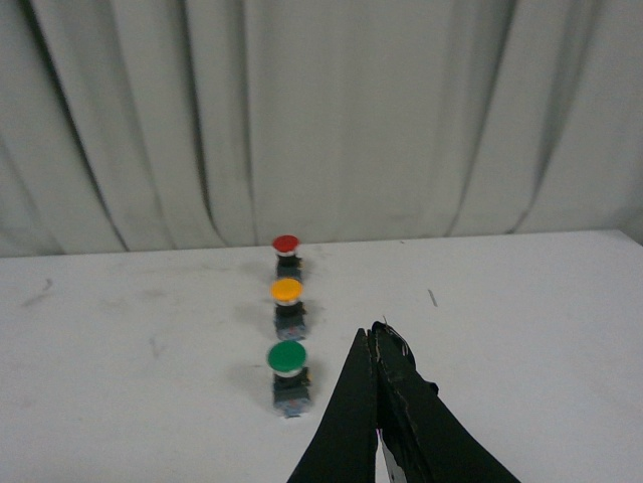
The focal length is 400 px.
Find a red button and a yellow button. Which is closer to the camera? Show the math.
Red button: pixel (284, 244), depth ≈ 55.6 cm
Yellow button: pixel (286, 289), depth ≈ 46.5 cm
Compare the depths: 46.5 < 55.6
Closer to the camera: yellow button
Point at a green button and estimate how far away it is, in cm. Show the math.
Position in the image: (286, 357)
Endpoints: (268, 356), (305, 356)
Size in pixels = 305 − 268 = 37 px
Physical size ≈ 3.5 cm
Depth = focal length × physical size ÷ size in pixels = 400 × 3.5 ÷ 37 = 37.8 cm
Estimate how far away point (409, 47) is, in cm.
50.2
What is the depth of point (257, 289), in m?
0.591
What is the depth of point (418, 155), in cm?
59.1
